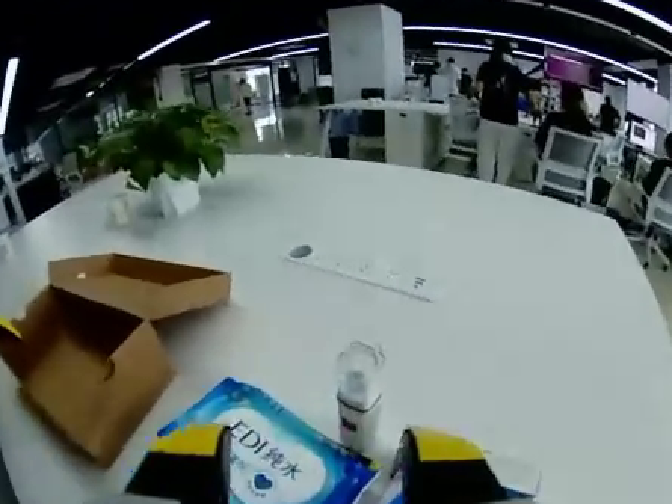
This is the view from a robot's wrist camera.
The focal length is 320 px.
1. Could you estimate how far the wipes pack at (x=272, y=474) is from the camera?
200 millimeters.
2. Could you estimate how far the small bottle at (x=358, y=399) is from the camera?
206 millimeters.
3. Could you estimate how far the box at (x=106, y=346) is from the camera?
365 millimeters.
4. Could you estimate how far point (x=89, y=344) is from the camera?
364 millimeters.
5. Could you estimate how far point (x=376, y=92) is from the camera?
4989 millimeters.
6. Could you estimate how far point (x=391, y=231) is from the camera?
621 millimeters.
